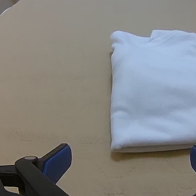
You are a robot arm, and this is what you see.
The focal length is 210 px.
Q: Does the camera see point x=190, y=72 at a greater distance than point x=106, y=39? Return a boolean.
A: False
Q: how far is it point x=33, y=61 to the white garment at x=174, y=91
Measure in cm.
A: 29.6 cm.
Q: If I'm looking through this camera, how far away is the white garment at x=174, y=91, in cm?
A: 27.5 cm.
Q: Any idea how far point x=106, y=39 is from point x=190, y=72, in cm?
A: 23.5 cm.
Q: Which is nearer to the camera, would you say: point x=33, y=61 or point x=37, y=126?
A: Point x=37, y=126.
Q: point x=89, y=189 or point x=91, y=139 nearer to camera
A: Point x=89, y=189.
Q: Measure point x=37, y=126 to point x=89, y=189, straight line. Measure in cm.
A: 12.4 cm.
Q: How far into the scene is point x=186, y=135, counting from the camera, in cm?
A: 23.3 cm.
